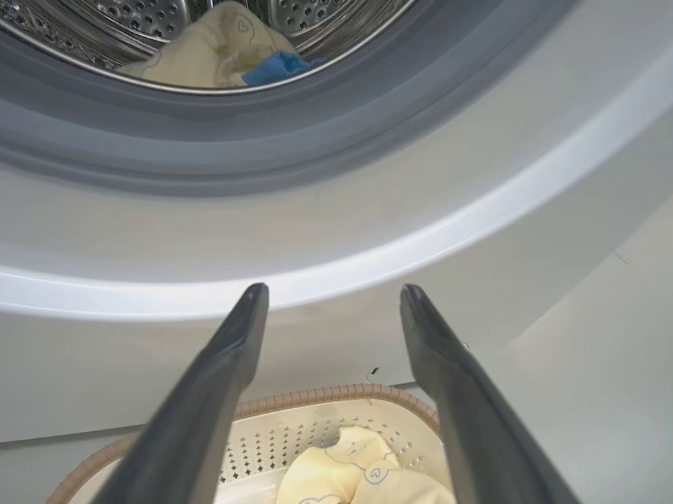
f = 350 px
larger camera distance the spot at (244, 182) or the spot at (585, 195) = spot at (585, 195)
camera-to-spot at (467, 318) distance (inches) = 11.1
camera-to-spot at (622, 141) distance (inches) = 6.7
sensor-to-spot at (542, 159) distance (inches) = 7.3
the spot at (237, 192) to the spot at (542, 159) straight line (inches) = 6.4
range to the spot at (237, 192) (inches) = 6.1
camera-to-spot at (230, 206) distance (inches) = 6.2
